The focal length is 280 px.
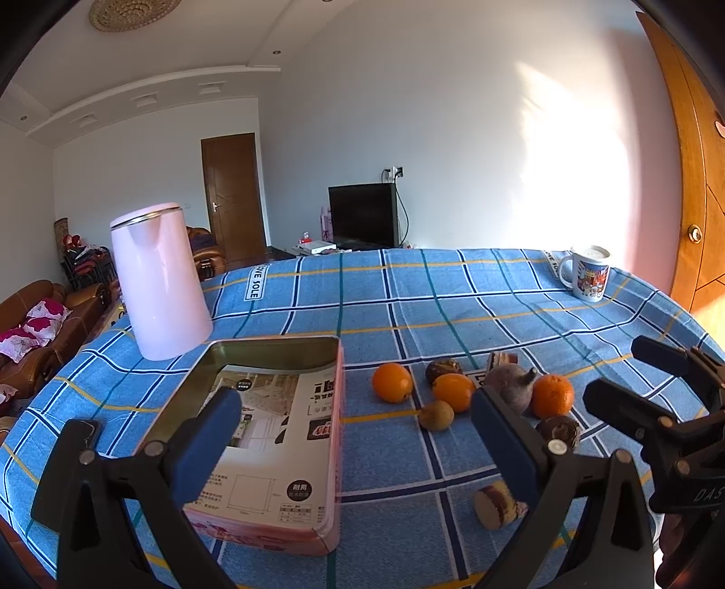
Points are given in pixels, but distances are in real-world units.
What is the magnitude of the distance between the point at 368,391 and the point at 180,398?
18.3cm

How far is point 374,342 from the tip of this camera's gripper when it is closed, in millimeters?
219

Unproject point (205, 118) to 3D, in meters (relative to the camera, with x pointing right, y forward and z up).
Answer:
(-2.277, 3.010, 2.911)

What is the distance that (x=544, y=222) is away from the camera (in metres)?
1.019

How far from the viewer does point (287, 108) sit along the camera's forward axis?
2650 mm

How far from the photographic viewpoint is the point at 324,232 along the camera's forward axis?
2532 millimetres

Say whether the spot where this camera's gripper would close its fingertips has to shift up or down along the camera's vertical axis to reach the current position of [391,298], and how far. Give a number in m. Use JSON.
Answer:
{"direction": "up", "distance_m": 0.053}

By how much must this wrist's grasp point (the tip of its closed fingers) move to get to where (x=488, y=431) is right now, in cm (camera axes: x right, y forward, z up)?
(4.9, -4.5, -0.9)

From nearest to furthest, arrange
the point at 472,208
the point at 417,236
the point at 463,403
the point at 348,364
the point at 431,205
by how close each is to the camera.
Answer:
1. the point at 463,403
2. the point at 348,364
3. the point at 472,208
4. the point at 431,205
5. the point at 417,236

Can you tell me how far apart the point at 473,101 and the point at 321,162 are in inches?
68.07

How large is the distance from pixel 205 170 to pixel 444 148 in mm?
3650

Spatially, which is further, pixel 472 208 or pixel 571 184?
pixel 472 208

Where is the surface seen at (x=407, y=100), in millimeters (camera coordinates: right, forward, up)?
(335, 1374, 1335)

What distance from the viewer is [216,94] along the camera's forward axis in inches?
109.40

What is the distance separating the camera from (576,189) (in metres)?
0.823

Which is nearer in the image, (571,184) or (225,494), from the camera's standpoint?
(225,494)

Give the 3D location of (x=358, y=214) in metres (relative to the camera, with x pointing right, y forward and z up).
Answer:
(0.026, 1.930, 0.694)

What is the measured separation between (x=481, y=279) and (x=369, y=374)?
1.017 ft

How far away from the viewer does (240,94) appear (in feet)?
9.928

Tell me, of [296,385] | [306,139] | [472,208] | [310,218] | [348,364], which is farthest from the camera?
[310,218]

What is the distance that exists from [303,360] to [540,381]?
24.4 centimetres

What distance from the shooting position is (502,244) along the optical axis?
126.2 centimetres

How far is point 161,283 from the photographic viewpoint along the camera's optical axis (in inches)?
12.21

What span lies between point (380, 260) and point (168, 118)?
4.469 m

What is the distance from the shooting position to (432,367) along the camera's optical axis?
10.42 inches

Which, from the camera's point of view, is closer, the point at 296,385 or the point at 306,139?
the point at 296,385

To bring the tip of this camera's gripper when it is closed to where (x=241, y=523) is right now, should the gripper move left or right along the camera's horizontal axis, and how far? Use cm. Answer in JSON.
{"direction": "left", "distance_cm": 6.0}
